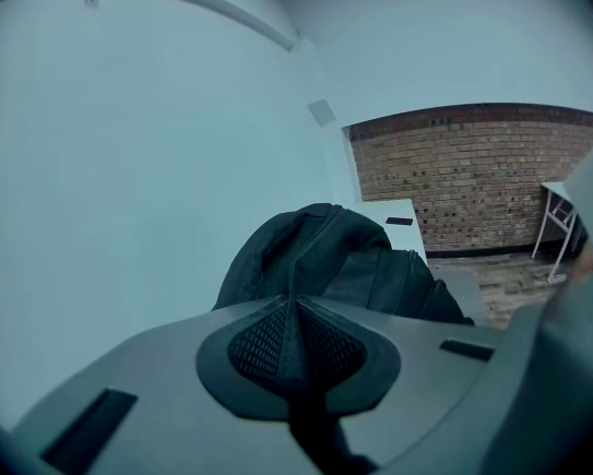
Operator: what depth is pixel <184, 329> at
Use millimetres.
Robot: Around 64 mm
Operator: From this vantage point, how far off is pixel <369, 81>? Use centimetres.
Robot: Around 83.2 cm
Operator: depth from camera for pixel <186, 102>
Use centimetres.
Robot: Around 32.7 cm
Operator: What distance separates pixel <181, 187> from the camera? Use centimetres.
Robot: Around 36.8 cm
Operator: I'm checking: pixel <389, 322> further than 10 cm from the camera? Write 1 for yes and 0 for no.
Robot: 0
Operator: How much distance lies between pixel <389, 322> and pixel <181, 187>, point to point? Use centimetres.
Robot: Around 48.7 cm
